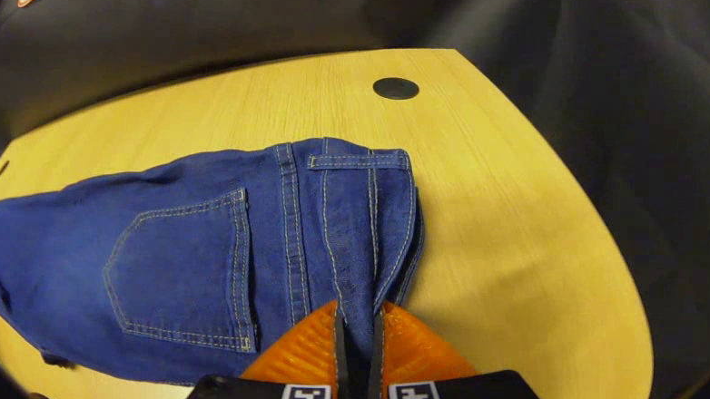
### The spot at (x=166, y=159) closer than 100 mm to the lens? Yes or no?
No

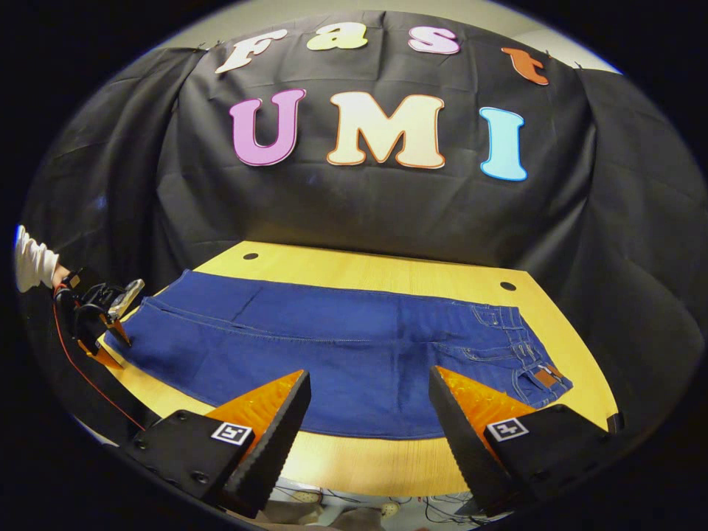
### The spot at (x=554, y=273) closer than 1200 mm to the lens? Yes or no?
Yes

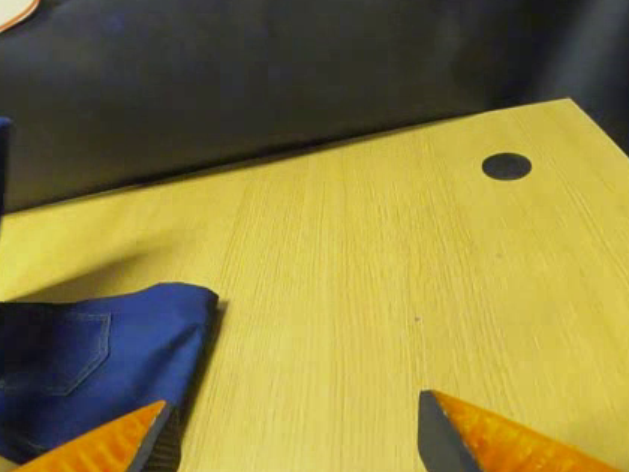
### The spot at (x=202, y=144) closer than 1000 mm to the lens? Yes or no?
Yes

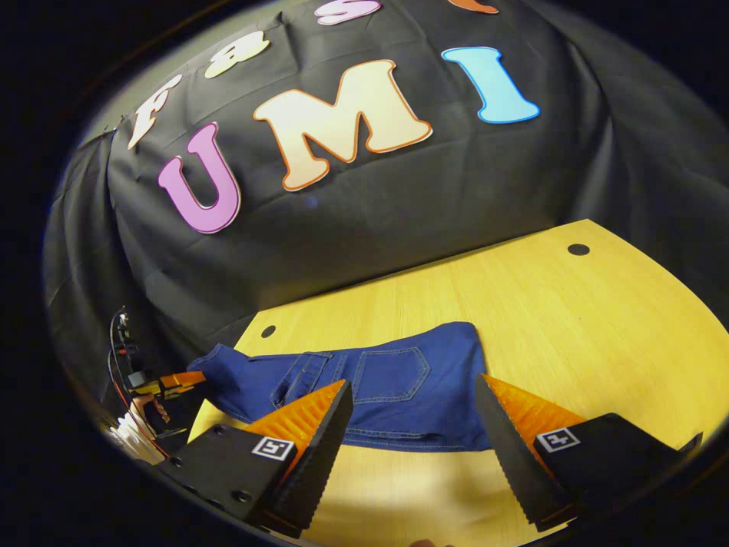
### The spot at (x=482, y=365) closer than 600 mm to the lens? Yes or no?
Yes

